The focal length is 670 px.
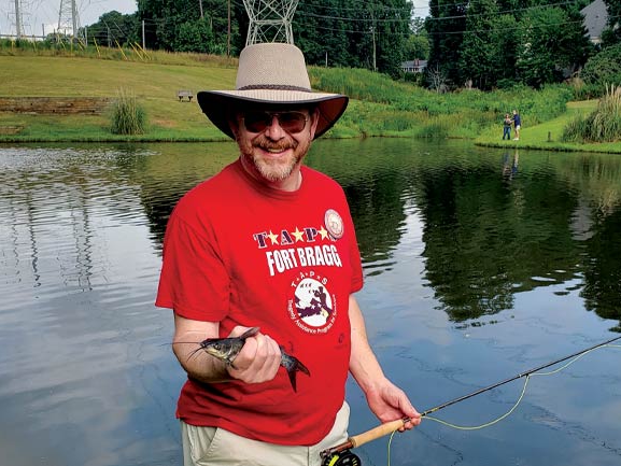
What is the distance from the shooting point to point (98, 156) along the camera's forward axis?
1180 inches

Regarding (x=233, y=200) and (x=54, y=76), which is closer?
(x=233, y=200)

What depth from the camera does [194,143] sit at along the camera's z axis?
3846 cm

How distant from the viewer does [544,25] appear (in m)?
68.4

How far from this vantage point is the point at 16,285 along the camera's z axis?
9.80 meters

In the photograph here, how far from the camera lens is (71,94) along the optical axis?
48.9m

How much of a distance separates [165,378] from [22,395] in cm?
135

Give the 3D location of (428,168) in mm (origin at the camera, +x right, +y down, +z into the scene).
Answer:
(4740, -2586, 26811)

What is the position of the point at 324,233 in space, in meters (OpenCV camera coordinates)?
(0.06, 0.00, 2.79)

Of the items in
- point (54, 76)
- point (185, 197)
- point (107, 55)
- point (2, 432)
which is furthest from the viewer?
point (107, 55)

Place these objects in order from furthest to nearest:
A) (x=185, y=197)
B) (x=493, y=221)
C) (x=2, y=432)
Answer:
(x=493, y=221)
(x=2, y=432)
(x=185, y=197)

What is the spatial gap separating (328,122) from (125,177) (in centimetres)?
2038

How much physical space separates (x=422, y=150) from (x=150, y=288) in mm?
28249

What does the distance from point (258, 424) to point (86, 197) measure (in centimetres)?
1678

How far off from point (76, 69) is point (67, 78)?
11.4 feet

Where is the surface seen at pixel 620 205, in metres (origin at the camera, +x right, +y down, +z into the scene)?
(8.02, -0.72, 17.39)

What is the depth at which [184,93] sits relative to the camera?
5023 centimetres

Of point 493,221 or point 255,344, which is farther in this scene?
point 493,221

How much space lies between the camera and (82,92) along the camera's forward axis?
50.1 m

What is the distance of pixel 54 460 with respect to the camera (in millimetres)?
5216

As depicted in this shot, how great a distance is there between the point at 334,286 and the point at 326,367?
33 cm

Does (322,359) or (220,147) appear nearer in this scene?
(322,359)

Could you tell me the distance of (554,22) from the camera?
68203mm
